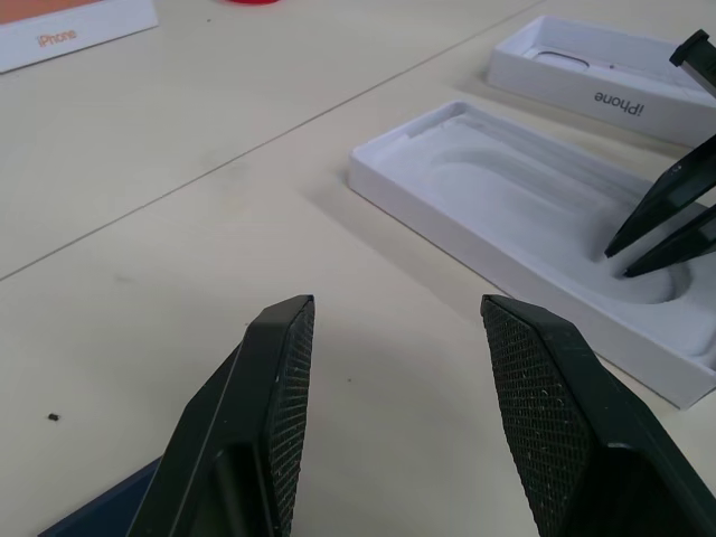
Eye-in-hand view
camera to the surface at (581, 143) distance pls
26.3 centimetres.

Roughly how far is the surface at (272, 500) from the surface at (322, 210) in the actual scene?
16.8 centimetres.

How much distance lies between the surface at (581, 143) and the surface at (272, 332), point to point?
25.4 centimetres.

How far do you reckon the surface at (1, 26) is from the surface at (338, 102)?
25.4 centimetres.

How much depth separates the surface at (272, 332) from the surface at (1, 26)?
24.0 centimetres.

